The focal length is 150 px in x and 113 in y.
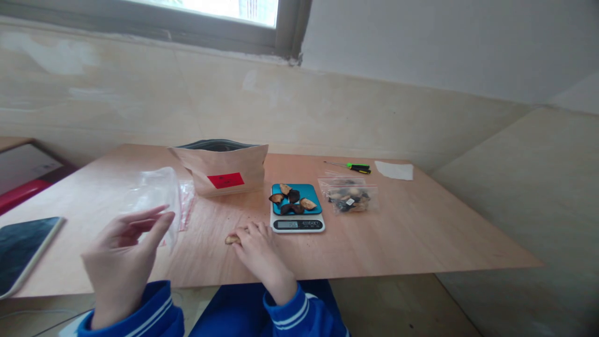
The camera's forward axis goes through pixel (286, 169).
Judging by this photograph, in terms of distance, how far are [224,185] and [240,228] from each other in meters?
0.134

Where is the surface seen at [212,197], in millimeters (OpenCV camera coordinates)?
(-201, 102, 408)

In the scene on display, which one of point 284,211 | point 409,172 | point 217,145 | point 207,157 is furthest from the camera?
point 409,172

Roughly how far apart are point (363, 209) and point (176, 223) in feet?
1.535

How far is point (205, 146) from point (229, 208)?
0.731ft

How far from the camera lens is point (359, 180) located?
1.653ft

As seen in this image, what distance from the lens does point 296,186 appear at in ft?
1.475

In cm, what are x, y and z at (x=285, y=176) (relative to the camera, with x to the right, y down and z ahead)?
(0.0, 3.4, 52.6)

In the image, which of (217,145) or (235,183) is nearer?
(217,145)

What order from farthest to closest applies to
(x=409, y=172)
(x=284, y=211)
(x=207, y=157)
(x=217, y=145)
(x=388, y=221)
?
(x=409, y=172)
(x=388, y=221)
(x=284, y=211)
(x=217, y=145)
(x=207, y=157)

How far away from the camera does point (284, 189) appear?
41.2 cm

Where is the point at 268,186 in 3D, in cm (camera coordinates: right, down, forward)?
(-5.6, 7.2, 47.8)

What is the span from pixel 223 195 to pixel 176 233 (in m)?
0.142

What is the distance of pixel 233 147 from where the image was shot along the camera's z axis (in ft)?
0.988

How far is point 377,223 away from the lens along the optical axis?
1.348 ft

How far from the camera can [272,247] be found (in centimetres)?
26.9

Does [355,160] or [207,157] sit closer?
[207,157]

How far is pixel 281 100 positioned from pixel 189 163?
14.22 inches

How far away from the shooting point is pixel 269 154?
654mm

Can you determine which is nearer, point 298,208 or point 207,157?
point 207,157

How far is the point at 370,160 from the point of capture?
702 mm

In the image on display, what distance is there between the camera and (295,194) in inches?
16.03

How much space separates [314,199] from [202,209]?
29.5cm
